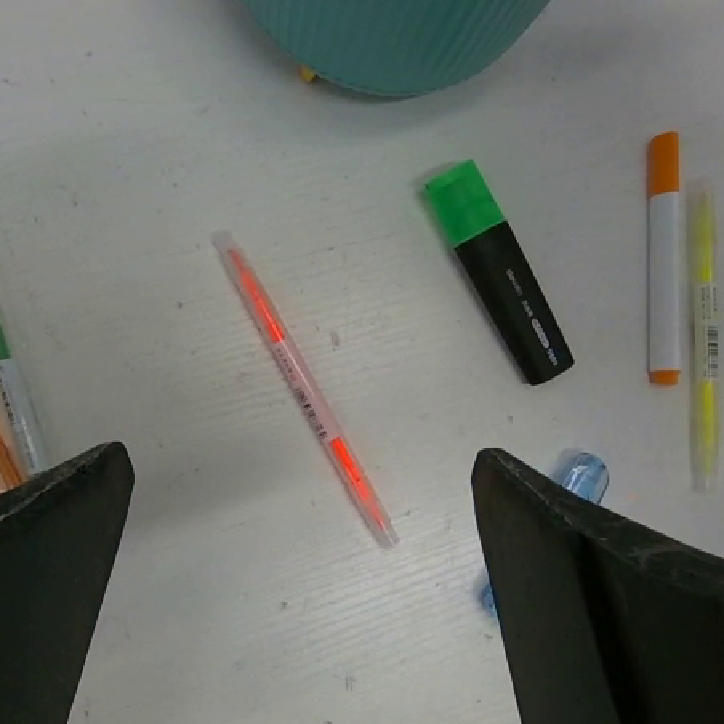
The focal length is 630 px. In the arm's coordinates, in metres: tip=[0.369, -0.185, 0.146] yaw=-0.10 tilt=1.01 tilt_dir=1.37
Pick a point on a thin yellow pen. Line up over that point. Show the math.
Thin yellow pen: at (702, 199)
Where the gripper would land: (263, 461)
Gap right in the picture: about 0.213 m
Gap up in the picture: about 0.130 m
Picture right, in the arm's axes = (cos(yaw), sin(yaw)) = (cos(-0.10), sin(-0.10)) = (0.995, -0.100)
Picture up, in the arm's axes = (-sin(yaw), cos(yaw)) = (0.100, 0.995)
Move = gap right * picture right + gap up * picture up = 0.213 * (0.995, -0.100) + 0.130 * (0.100, 0.995) = (0.225, 0.108) m
Goal = tip + move = (0.369, -0.185) + (0.225, 0.108) = (0.594, -0.077) m
Distance to move = sqrt(0.225^2 + 0.108^2) = 0.250 m
Already lined up (within 0.02 m)? 0.250 >= 0.02, so no
